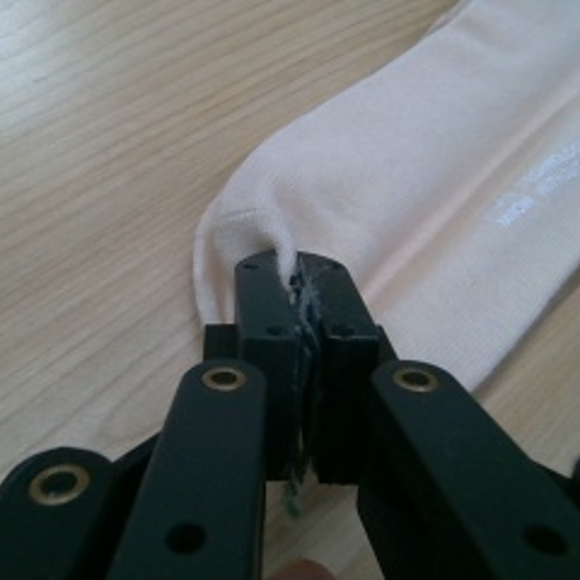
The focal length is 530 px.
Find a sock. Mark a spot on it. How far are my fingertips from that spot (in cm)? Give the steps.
Where the fingertips would meet: at (279, 325), depth ≈ 11.4 cm
Sock: at (457, 177), depth ≈ 12.9 cm
Ahead = object depth − fingertip depth = 12.9 − 11.4 = 1.5 cm
Right of the fingertips ≈ 4.6 cm
Down from the fingertips ≈ -3.5 cm
Straight-line distance = √(ahead² + right² + down²) = √(1.5² + 4.6² + (-3.5)²) = 6.0 cm
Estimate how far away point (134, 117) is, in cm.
14.4
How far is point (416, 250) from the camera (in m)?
0.12
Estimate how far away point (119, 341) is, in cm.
11.3
